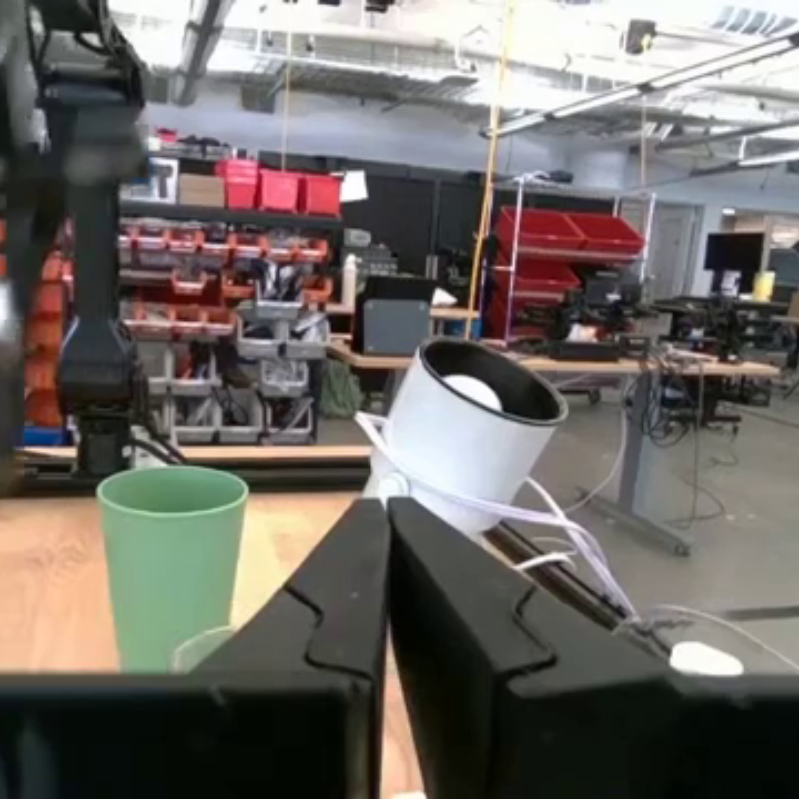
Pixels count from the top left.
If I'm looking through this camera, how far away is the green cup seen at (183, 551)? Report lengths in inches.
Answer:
Looks like 15.2 inches.
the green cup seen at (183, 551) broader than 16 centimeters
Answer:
No
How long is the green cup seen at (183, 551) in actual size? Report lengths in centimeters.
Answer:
Estimated 10.6 centimeters.
